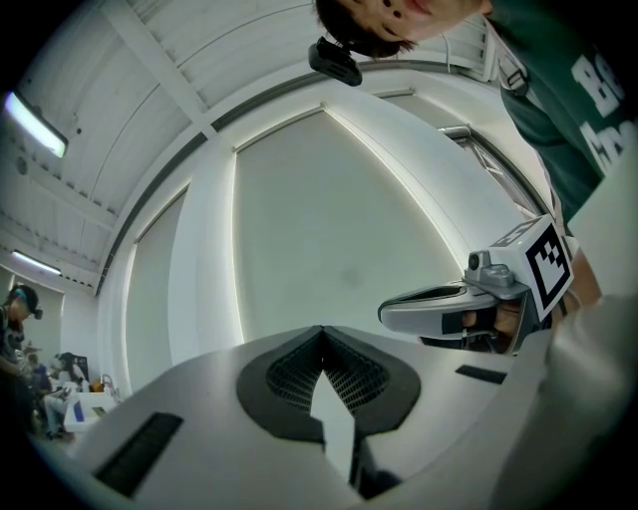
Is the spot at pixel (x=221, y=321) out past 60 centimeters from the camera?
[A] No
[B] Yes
A
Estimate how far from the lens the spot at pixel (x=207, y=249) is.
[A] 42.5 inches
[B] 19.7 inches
B
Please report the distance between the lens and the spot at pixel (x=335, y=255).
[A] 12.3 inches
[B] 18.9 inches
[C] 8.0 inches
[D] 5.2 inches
B
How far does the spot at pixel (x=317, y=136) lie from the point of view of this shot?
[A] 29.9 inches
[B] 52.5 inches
A
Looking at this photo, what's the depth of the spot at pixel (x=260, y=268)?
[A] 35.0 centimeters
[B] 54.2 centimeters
B
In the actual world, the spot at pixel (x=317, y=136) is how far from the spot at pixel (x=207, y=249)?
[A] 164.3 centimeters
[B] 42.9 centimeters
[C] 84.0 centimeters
C
